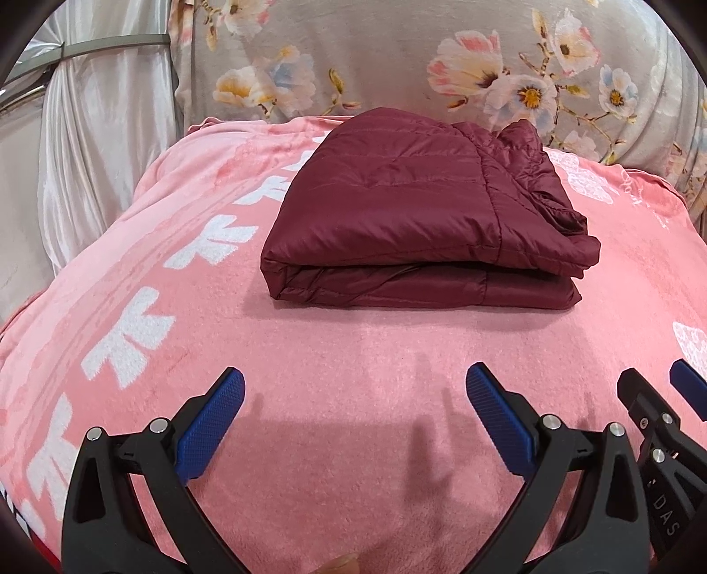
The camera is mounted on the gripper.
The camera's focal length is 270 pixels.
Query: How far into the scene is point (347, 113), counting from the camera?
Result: 23.4 in
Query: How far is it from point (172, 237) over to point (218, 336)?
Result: 8.8 in
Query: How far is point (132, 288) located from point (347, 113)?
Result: 24.5 in
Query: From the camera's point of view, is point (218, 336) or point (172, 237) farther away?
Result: Point (172, 237)
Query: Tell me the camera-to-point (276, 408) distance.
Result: 5.4 in
